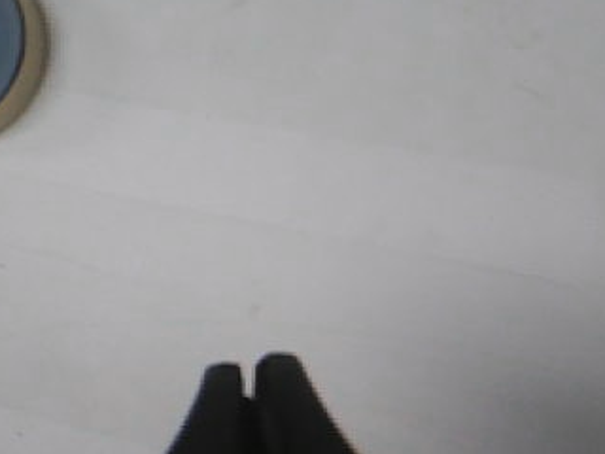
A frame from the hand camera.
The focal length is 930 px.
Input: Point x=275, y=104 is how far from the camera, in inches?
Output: Maybe 11.7 in.
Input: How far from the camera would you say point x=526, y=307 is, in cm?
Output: Looks like 28.4 cm.
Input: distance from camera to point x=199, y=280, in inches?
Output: The camera is 11.5 in from point x=199, y=280.
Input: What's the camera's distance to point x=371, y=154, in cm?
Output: 29.3 cm.
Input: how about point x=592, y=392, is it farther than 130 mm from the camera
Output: yep
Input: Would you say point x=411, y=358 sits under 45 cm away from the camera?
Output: yep
